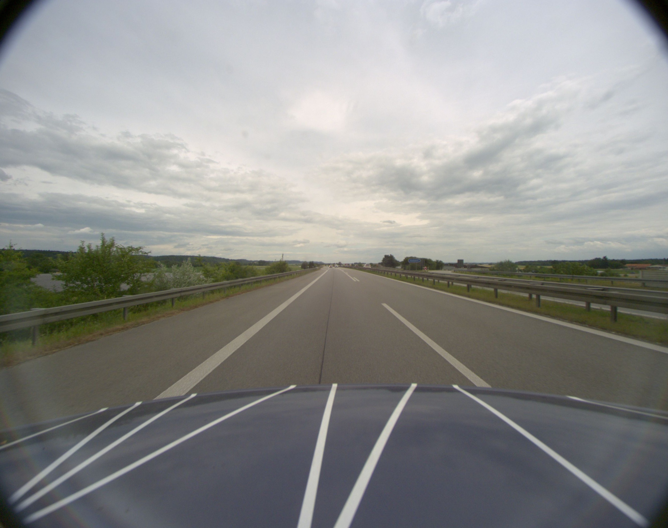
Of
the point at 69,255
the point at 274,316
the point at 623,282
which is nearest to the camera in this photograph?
the point at 274,316

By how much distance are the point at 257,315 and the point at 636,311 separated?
30.6 ft

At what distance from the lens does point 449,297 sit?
10.9 meters

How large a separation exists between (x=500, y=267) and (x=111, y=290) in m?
86.8

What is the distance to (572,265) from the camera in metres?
37.6

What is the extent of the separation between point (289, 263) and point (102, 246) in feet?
119

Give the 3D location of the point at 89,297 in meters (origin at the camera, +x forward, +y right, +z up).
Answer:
(9.92, -10.39, -1.32)

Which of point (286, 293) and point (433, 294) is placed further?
point (286, 293)

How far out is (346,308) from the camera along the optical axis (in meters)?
8.60

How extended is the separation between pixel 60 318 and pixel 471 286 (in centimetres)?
1321

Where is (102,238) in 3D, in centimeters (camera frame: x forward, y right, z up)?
(1034, -1028, 124)

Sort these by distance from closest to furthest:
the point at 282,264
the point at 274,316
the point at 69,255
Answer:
the point at 274,316, the point at 69,255, the point at 282,264

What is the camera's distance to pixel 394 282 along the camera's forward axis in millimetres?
20131

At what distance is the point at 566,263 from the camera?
124 feet

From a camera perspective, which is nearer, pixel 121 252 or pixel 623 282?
pixel 121 252

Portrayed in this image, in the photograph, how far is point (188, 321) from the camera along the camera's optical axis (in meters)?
7.22

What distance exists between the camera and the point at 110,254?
1032cm

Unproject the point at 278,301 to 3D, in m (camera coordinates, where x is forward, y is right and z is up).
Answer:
(10.60, -2.57, -1.59)

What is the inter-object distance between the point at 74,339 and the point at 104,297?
7282 mm

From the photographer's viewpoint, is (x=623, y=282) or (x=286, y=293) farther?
(x=623, y=282)

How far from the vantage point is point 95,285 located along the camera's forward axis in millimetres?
10387

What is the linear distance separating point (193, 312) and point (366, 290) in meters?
9.14

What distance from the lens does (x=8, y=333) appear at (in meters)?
4.20
